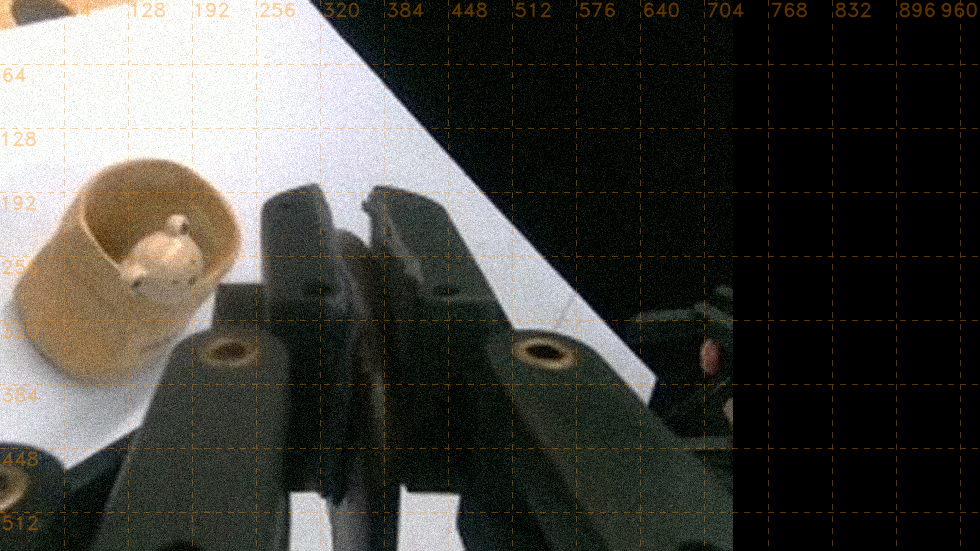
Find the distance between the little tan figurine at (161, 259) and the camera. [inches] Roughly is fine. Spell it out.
ten inches
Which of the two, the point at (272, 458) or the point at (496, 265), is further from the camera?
the point at (496, 265)
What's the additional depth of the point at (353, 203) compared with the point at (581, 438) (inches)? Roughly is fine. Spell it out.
eighteen inches
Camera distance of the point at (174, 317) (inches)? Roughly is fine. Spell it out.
twelve inches
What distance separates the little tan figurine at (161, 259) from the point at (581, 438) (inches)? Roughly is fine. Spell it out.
eight inches
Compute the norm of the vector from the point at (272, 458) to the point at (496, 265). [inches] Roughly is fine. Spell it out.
twenty-one inches
